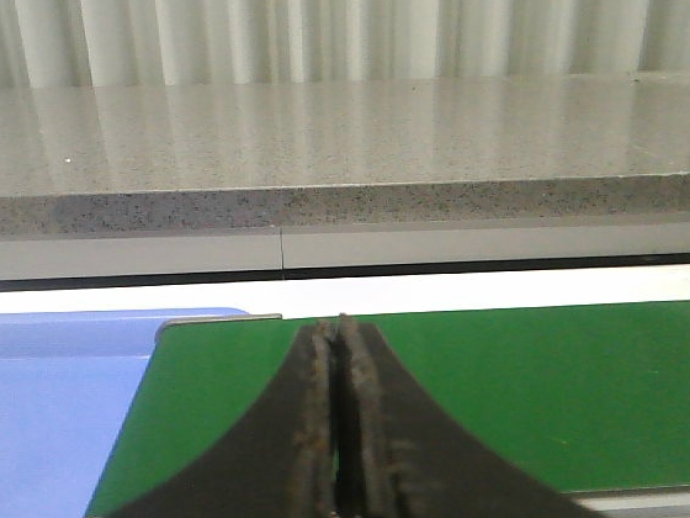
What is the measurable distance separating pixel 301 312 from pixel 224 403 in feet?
0.644

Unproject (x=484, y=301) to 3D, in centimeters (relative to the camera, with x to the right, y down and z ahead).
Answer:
(11.7, 3.5, 51.2)

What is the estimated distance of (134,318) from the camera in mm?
434

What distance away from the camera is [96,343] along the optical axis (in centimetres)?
43.6

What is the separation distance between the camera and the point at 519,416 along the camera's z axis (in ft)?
0.976

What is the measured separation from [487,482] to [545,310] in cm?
34.0

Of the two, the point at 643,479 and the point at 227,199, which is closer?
the point at 643,479

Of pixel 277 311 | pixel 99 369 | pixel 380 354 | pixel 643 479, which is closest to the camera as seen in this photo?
pixel 380 354

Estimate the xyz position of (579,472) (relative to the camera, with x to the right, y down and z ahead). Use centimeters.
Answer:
(9.9, 9.0, 26.7)

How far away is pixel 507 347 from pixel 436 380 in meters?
0.053

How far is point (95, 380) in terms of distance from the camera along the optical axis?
0.414m

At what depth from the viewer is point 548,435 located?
286 mm

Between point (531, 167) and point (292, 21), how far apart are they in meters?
0.543

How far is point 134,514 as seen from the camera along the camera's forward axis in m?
0.055

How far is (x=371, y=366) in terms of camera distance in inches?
3.67

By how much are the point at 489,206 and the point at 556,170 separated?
0.068 metres

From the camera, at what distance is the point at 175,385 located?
314 mm

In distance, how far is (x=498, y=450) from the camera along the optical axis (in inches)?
10.89

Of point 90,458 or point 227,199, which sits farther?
point 227,199

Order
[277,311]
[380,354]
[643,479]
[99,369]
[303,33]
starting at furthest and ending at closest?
1. [303,33]
2. [277,311]
3. [99,369]
4. [643,479]
5. [380,354]

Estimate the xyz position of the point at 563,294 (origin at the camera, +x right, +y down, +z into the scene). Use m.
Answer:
(0.186, 0.029, 0.525)

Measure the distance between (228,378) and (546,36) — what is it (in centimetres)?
85.1

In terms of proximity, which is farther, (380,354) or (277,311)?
(277,311)
